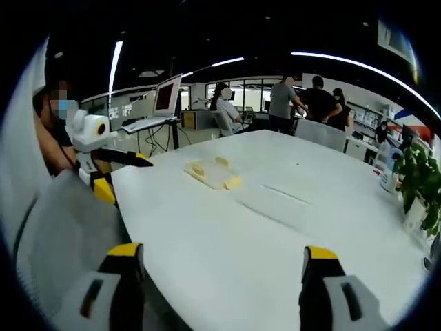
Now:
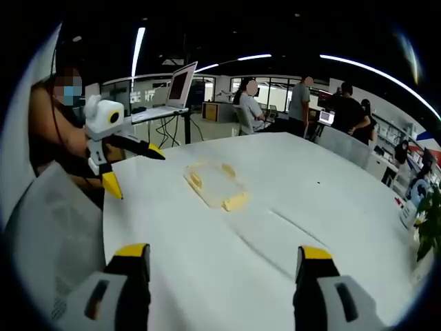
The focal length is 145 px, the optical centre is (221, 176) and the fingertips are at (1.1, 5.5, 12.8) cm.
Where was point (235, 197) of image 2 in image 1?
[233, 179]
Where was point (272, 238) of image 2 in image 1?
[269, 203]
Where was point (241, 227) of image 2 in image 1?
[242, 199]
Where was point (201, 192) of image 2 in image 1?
[204, 179]
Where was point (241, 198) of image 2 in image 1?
[237, 179]
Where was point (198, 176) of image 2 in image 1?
[200, 167]
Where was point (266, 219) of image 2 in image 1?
[261, 192]
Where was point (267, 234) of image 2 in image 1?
[264, 201]
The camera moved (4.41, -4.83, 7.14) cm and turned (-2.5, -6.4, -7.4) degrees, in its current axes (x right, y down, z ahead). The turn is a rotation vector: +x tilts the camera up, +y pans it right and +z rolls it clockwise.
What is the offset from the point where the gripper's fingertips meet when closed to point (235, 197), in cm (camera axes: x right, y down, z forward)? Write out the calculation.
Same point in image 1: (233, 179)
Lens distortion: small
Without the rotation = (233, 179) rotated by (2.5, 6.4, 7.4) degrees = (249, 175)
Parallax in y = 175 − 197 = -22 px
Pixels from centre = 175 − 176 = -1 px
Depth = (focal length × move down − pixels from centre × move ahead) ÷ parallax = (145 × (-4.83) − (-1) × 7.14) ÷ (-22) = (-700.35 − (-7.14)) ÷ (-22) = -693.21 ÷ (-22) = 31.5 cm
Right of the camera ≈ 3.2 cm
Down from the camera ≈ 4.7 cm
Offset = (right, down, depth) − fingertips = (3.2, 4.7, 31.5) − (1.1, 5.5, 12.8) = (2.1, -0.8, 18.7) cm
Between the fingers? no
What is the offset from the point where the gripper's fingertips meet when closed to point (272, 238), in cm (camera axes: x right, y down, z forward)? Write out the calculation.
Same point in image 1: (269, 203)
Lens distortion: too large to triangulate
Depth by eye ≈ 23.4 cm
Right of the camera ≈ 9.3 cm
Down from the camera ≈ 11.3 cm
Offset = (right, down, depth) − fingertips = (9.3, 11.3, 23.4) − (1.1, 5.5, 12.8) = (8.2, 5.8, 10.6) cm
Between the fingers? no
